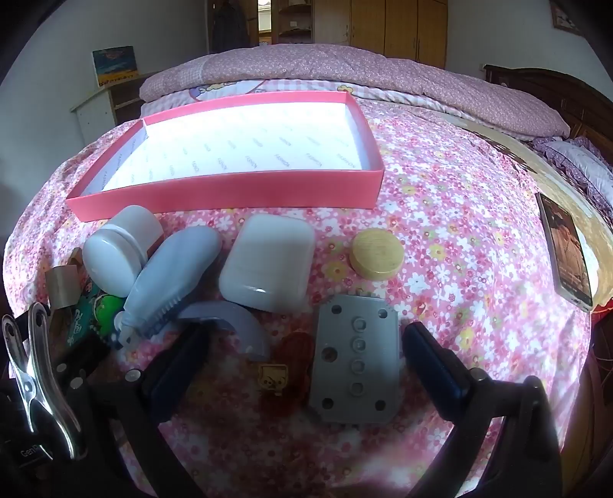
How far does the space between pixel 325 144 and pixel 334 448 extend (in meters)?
0.225

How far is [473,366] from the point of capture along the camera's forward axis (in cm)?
9.4

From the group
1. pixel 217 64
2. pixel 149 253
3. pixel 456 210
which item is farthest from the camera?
pixel 217 64

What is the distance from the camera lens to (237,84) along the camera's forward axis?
0.596 meters

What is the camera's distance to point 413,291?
0.121 meters

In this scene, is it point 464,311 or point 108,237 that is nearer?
point 108,237

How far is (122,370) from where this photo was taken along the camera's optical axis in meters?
0.087

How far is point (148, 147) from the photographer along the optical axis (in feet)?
0.740

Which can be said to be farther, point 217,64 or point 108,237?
point 217,64

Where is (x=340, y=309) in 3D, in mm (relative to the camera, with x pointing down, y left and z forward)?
(25, -16, 112)

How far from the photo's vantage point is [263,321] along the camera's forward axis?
0.111 m

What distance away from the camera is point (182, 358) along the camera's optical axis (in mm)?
75

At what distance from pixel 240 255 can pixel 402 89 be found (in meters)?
0.805

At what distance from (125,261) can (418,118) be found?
0.513 metres

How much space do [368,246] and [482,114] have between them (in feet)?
3.128

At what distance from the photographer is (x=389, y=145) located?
0.216m

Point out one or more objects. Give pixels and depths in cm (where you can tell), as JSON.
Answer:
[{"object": "folded pink quilt", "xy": [345, 73], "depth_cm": 56.7}, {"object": "wooden disc", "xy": [377, 255], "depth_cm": 12.4}, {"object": "wooden headboard", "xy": [555, 96]}, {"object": "white case", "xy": [268, 264], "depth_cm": 10.8}, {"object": "blue brush", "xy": [172, 276], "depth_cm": 9.8}, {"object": "grey plate", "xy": [356, 360], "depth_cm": 9.5}]

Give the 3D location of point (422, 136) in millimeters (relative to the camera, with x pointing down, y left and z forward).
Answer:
(-149, -142, 237)
